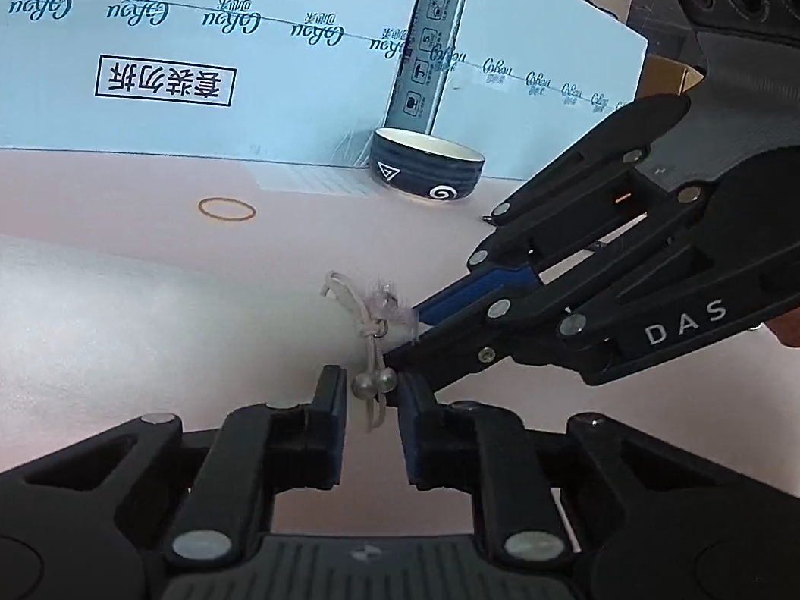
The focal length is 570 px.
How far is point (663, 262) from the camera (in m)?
0.12
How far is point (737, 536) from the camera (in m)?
0.05
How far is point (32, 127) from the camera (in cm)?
42.2
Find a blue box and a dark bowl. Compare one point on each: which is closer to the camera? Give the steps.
Blue box: pixel (161, 25), depth ≈ 44.7 cm
Dark bowl: pixel (428, 178), depth ≈ 51.7 cm
Depths: 44.7 < 51.7
Closer to the camera: blue box
